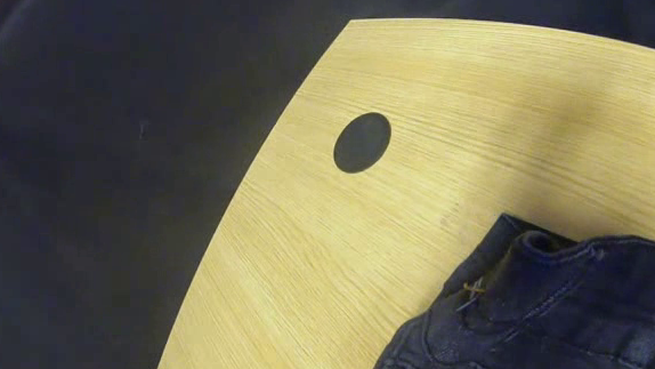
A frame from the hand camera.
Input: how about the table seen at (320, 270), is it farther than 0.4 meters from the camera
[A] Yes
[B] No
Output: B
